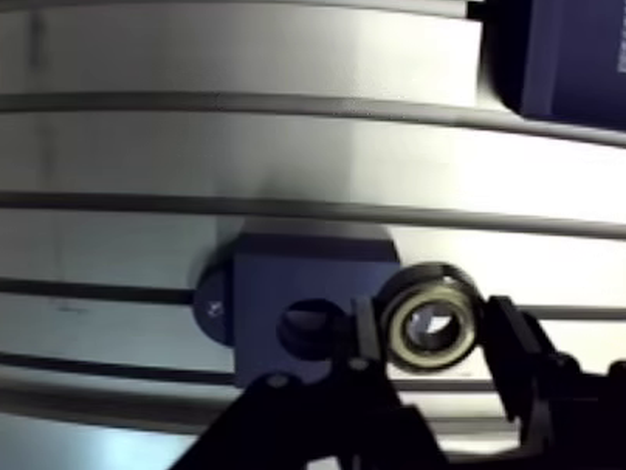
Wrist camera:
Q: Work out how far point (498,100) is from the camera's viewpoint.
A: Maybe 260 millimetres.
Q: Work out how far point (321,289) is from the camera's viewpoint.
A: Maybe 268 millimetres.
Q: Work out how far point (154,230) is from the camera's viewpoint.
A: Maybe 283 millimetres.
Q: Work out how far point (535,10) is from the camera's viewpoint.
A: Maybe 213 millimetres.
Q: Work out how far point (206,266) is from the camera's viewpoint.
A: Maybe 291 millimetres.
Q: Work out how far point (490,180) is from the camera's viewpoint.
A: Maybe 274 millimetres.
